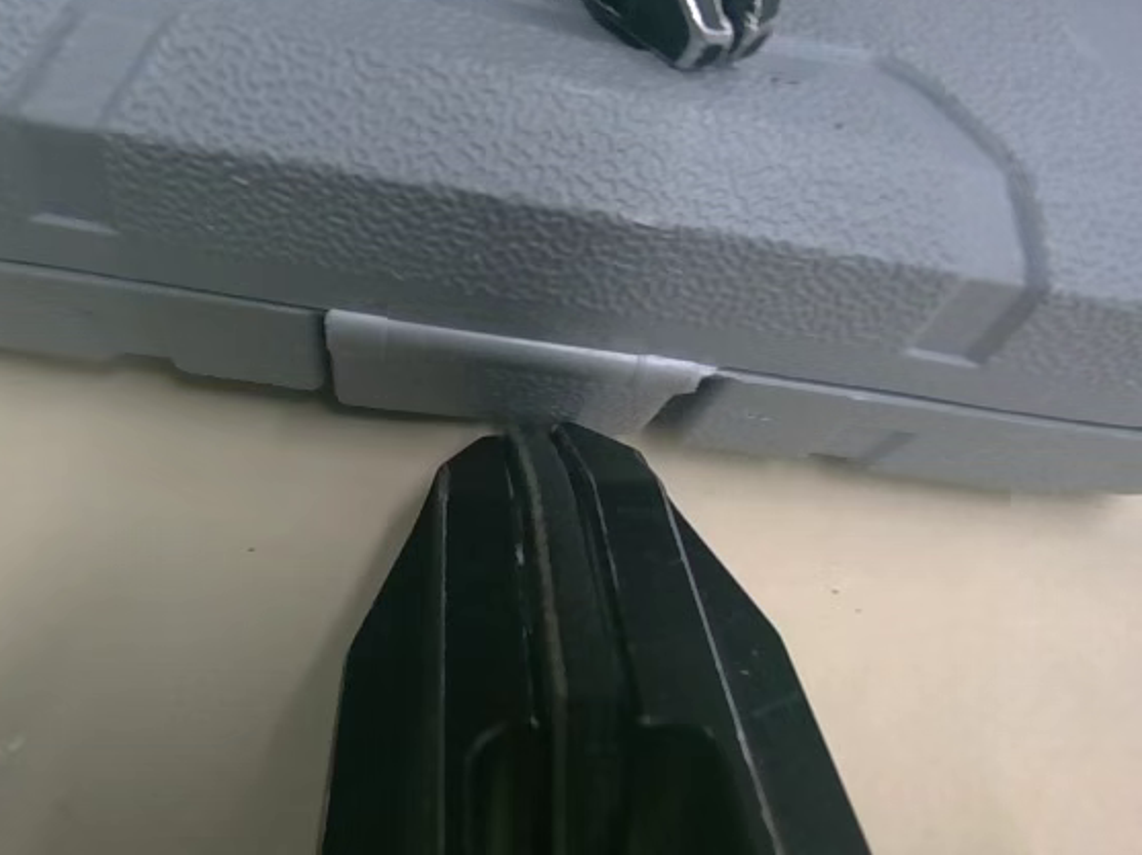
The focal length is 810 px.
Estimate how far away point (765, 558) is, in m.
0.100
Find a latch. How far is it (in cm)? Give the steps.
Position in the image: (509, 365)
Opposite edges: (329, 356), (662, 404)
Size in the image = √((662 − 329)² + (404 − 356)²) = 336 px
Physical size ≈ 3.5 cm
Depth = focal length × physical size / size in the image = 810 × 3.5 / 336 = 8.4 cm
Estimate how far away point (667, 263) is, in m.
0.071
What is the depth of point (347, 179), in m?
0.065
